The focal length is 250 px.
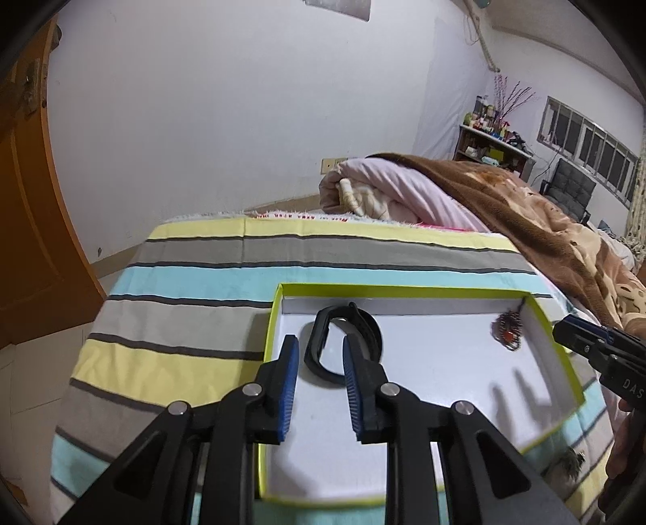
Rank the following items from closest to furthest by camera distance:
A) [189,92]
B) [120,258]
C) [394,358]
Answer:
[394,358], [189,92], [120,258]

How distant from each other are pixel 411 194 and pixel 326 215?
0.895ft

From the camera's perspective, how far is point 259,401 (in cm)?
7.1

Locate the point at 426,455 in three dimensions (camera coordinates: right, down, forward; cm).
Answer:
(2.7, 4.4, 4.5)

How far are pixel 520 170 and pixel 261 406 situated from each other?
2.474 meters

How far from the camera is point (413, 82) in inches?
45.62

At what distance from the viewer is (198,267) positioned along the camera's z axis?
0.234 meters

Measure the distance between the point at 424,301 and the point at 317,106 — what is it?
3.892 feet

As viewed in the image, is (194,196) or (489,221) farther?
(194,196)

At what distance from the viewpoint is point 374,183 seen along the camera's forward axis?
0.549 metres

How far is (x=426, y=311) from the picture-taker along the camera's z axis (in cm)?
21.0

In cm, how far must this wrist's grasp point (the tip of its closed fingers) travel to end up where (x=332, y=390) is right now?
5.0

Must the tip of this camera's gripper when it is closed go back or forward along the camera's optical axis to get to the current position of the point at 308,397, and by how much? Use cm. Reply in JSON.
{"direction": "forward", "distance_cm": 2.1}

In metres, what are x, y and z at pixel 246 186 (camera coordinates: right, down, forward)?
(-0.350, -0.440, 1.104)

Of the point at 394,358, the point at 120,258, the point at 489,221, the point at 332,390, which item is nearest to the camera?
the point at 332,390

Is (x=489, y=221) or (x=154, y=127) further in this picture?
(x=154, y=127)

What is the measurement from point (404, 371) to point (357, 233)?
183mm

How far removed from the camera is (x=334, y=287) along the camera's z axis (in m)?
0.191

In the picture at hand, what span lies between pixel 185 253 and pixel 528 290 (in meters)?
0.443

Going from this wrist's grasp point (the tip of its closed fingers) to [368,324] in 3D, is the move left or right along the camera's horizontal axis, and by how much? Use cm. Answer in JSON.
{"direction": "right", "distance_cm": 3.7}

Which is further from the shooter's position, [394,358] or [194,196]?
[194,196]

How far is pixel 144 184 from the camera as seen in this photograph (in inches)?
31.74

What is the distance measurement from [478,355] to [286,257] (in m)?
0.213

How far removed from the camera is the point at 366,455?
0.402 ft

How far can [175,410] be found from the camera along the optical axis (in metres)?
0.060

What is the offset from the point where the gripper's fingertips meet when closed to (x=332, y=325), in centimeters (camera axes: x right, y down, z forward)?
(1.1, 0.4, 6.7)

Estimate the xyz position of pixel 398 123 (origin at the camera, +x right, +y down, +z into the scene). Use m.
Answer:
(0.517, -1.005, 1.333)
